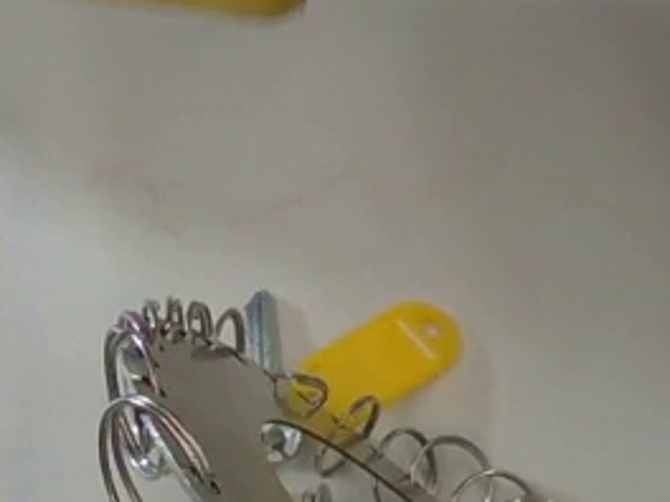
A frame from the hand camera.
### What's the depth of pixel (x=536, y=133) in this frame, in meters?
0.301 m

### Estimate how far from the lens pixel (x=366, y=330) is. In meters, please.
0.264 m

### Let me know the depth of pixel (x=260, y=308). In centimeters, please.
26.9 cm

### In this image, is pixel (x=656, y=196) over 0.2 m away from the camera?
yes

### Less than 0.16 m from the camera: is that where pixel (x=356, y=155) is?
no

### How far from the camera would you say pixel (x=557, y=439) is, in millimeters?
246 mm

